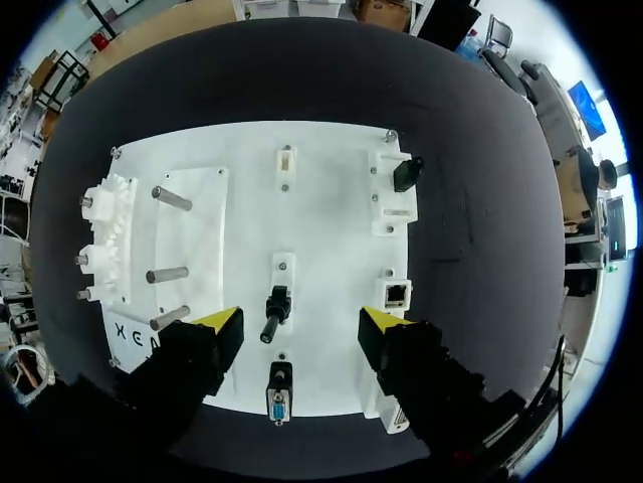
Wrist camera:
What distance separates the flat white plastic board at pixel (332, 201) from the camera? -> About 15.3 cm
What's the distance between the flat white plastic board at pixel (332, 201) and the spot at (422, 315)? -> About 12.5 cm
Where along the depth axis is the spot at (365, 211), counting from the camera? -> About 15.3 cm
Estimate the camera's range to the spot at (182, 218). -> About 14.2 cm
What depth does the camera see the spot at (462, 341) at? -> About 15.7 cm
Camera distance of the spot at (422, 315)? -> About 15.7 cm
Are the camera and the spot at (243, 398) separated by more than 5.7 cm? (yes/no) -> Yes
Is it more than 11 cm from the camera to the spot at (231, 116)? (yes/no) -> Yes
